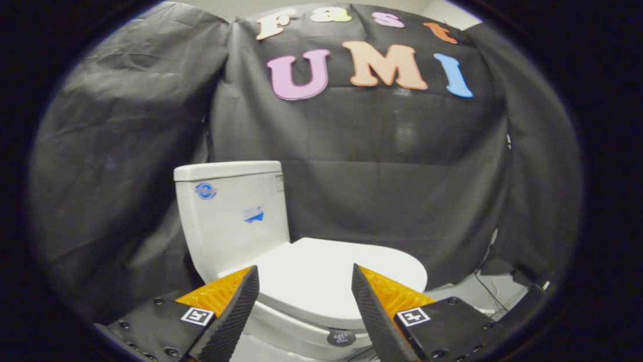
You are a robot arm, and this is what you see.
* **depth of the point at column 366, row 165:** 75.2 cm
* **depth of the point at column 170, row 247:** 44.1 cm
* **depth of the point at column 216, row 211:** 39.5 cm
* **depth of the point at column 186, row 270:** 45.3 cm
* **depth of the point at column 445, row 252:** 70.0 cm
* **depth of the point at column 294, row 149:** 79.1 cm
